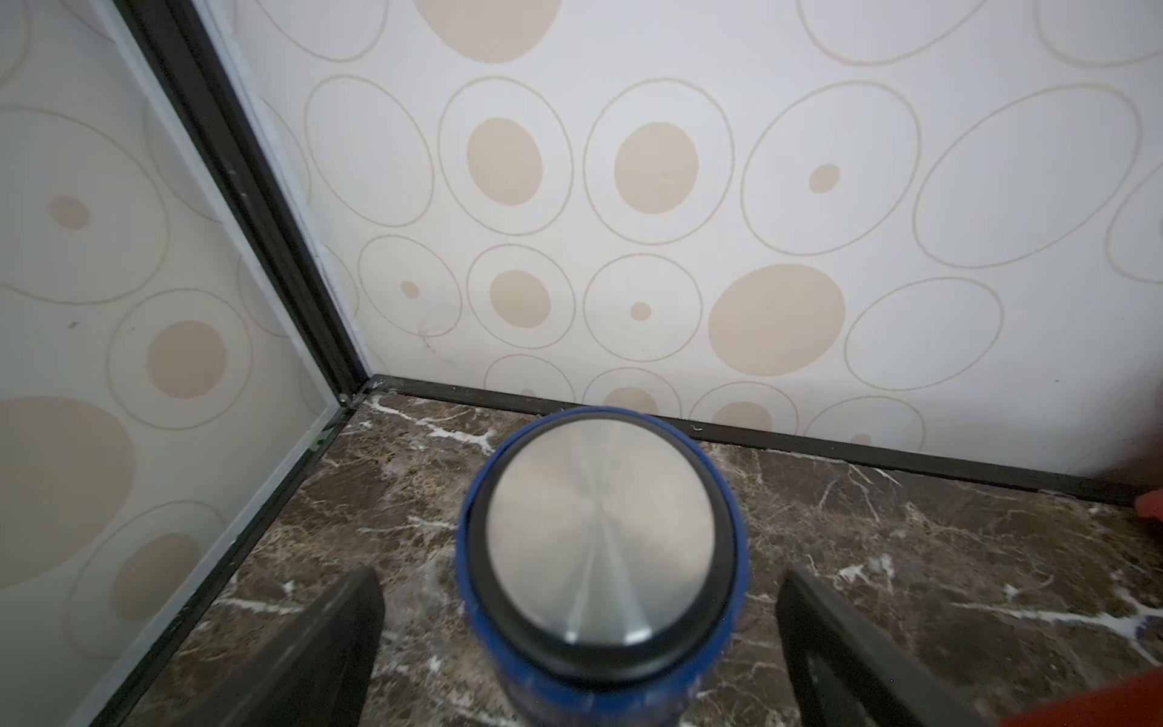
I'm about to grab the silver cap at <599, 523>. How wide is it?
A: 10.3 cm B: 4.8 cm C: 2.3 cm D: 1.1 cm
B
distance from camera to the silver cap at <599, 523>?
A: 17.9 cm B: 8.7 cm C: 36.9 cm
B
